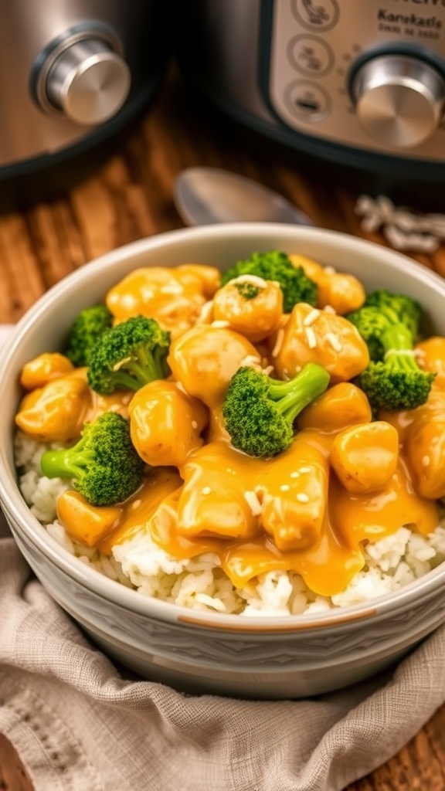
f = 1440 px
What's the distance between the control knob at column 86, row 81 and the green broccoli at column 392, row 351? 18.2 centimetres.
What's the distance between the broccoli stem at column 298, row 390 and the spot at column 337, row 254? 10.0 centimetres.
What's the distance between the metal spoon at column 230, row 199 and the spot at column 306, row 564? 25.5 centimetres.
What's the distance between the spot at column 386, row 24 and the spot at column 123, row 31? 11.9 centimetres.
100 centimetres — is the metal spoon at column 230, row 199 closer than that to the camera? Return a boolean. True
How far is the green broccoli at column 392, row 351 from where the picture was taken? 53.6 centimetres.
